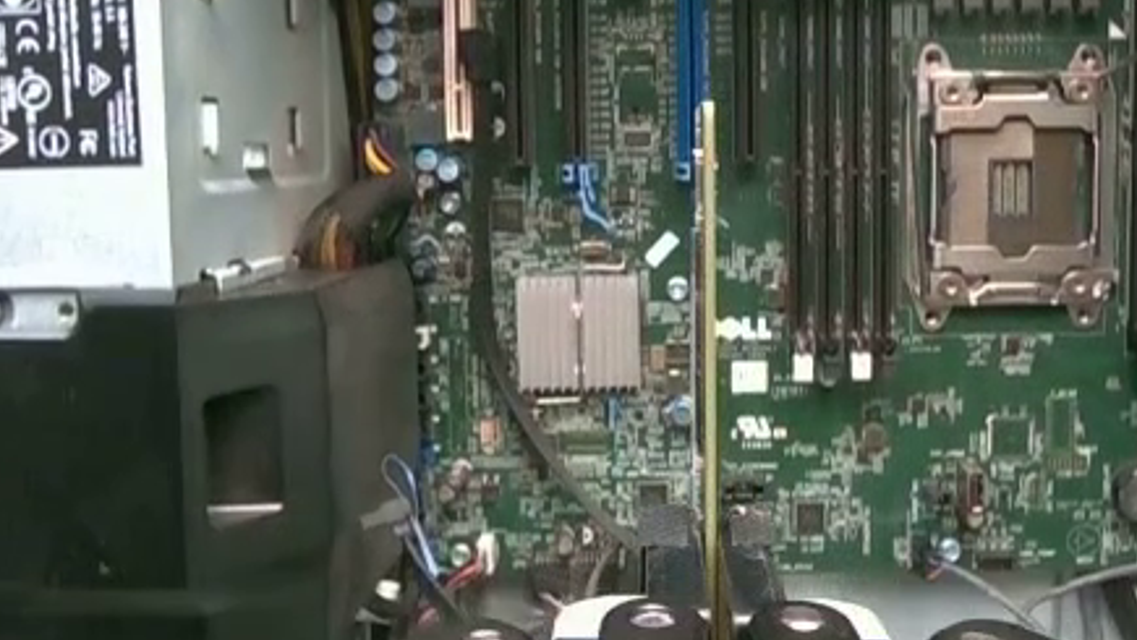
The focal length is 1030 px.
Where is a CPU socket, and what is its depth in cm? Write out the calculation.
Pixel: (1018, 197)
Edges: (1016, 73), (1019, 305)
Apparent size = sqrt((1019 - 1016)^2 + (305 - 73)^2) = 232 px
Real size ≈ 8.4 cm
Distance from the camera = focal length * real size / apparent size = 1030 * 8.4 / 232 = 37.3 cm
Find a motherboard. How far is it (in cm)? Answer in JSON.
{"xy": [957, 1], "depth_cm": 37.1}
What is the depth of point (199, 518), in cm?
24.0
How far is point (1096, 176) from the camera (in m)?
0.372
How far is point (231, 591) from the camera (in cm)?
24.8
